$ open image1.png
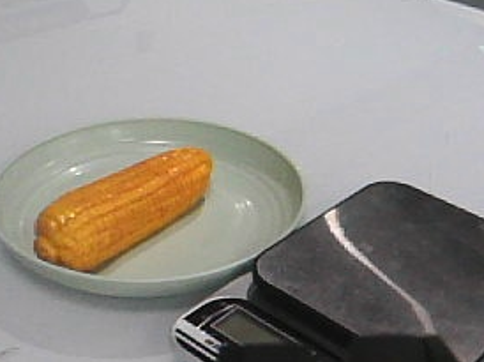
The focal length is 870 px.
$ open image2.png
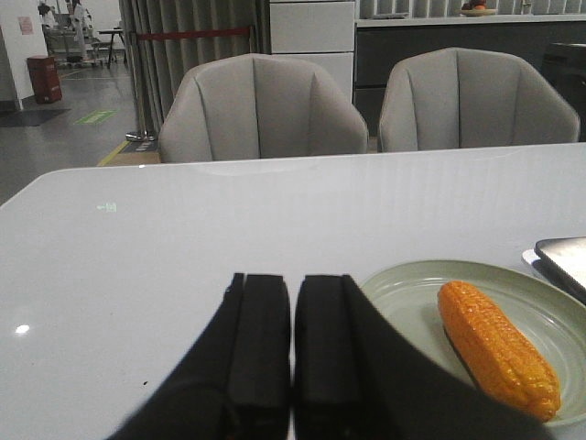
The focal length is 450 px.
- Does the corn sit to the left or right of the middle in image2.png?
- Right.
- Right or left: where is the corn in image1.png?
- Left.
